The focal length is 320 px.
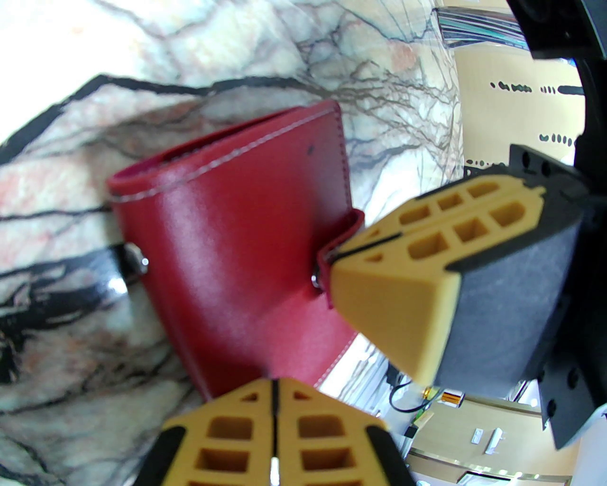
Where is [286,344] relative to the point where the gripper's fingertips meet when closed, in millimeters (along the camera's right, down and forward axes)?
(9, -11, 4)

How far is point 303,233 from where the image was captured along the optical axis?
0.090m

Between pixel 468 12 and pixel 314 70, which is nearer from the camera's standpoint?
pixel 314 70

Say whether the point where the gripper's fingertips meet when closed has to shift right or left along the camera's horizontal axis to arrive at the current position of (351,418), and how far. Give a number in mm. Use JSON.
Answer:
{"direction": "right", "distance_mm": 23}

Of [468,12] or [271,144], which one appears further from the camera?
[468,12]

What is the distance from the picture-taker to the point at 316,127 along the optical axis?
3.35 inches

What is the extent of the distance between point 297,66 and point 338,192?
4.7 centimetres

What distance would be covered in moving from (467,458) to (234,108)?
3.304m

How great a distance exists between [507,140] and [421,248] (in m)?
0.523

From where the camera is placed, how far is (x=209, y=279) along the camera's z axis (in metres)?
0.066

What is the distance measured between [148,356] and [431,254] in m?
0.078

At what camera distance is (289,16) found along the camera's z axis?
0.092 m

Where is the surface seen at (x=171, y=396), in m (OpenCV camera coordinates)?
(-0.030, 0.048, 0.080)

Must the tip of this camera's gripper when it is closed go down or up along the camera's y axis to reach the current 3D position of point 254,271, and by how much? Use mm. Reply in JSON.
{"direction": "up", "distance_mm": 37}

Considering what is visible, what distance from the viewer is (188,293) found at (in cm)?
6.3

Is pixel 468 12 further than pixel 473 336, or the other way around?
pixel 468 12

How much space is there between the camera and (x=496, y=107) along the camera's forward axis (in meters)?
0.396

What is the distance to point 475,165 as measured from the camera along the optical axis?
1.546 ft

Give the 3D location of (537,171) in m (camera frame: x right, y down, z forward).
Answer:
(0.095, -0.022, 0.081)

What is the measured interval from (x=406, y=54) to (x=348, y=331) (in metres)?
0.189

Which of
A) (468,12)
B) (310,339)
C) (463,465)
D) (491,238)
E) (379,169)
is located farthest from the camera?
(463,465)

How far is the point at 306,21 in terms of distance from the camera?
0.099 metres

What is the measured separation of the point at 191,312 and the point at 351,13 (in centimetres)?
14.8

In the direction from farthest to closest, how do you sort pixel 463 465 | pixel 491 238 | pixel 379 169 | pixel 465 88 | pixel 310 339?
1. pixel 463 465
2. pixel 465 88
3. pixel 379 169
4. pixel 310 339
5. pixel 491 238

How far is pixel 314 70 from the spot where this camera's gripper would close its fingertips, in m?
0.110

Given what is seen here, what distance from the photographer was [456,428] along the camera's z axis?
7.025 ft

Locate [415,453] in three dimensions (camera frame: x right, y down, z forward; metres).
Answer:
(1.330, 2.079, 2.183)
